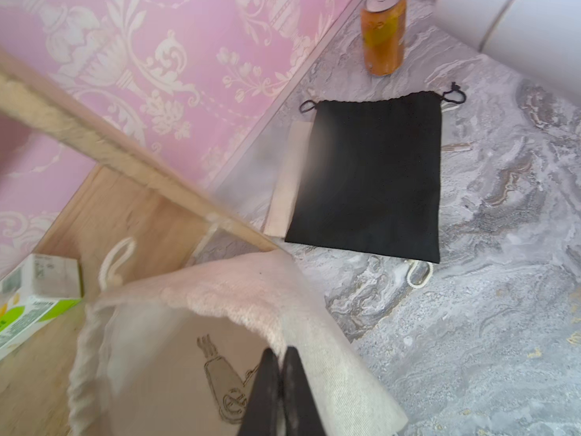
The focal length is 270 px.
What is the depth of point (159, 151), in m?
0.441
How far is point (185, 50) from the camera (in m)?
0.388
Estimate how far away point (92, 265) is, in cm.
27.1
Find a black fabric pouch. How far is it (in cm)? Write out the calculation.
Position in the image: (367, 204)
Edges: (361, 252), (385, 100)
Size in pixels = sqrt((385 - 361)^2 + (252 - 100)^2) = 154 px
Physical size: about 24.0 cm
Depth = focal length * physical size / size in pixels = 270 * 24.0 / 154 = 42.1 cm
